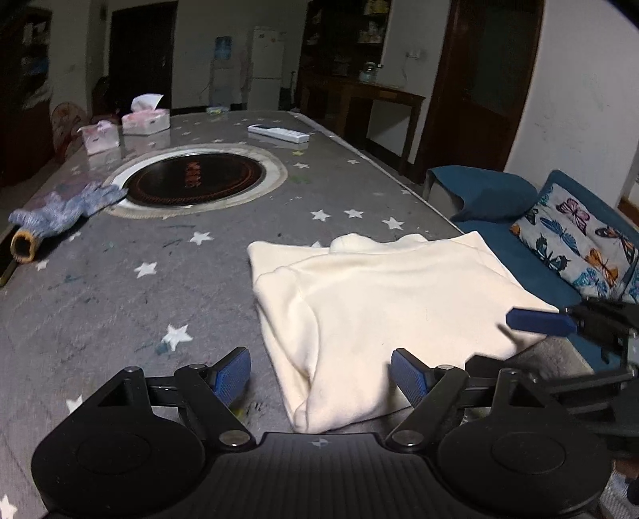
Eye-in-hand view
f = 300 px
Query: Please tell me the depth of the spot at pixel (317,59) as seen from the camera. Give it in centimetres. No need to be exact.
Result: Approximately 356 centimetres
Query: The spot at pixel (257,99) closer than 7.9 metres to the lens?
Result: Yes
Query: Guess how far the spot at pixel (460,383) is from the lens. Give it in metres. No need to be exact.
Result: Approximately 0.09 metres
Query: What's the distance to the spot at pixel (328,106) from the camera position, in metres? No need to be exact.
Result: Approximately 3.48 metres
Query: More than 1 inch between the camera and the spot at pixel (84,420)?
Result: Yes
